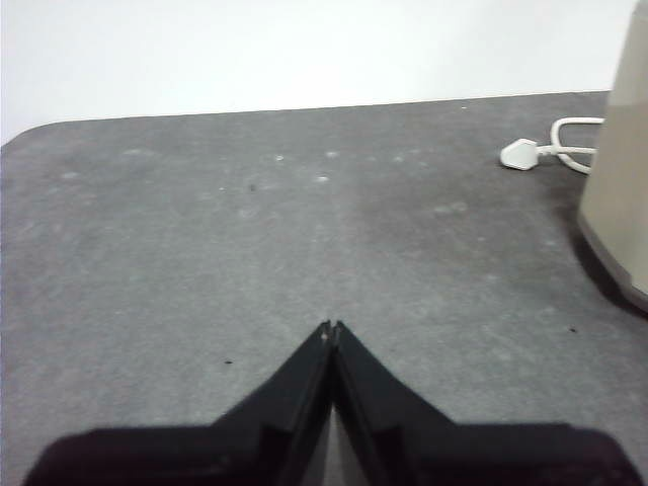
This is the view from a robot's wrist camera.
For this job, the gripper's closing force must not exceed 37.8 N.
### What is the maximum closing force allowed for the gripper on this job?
The maximum closing force allowed is 37.8 N.

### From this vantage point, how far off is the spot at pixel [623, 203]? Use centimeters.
Close to 30.7 centimeters.

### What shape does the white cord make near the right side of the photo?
A curved loop

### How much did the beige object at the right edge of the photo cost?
The photo can't show what the beige object cost.

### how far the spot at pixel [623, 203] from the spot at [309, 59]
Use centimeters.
They're about 51.1 centimeters apart.

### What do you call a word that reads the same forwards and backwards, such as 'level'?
A word that reads the same in both directions is called a palindrome.

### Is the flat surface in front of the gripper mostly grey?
Yes, it is

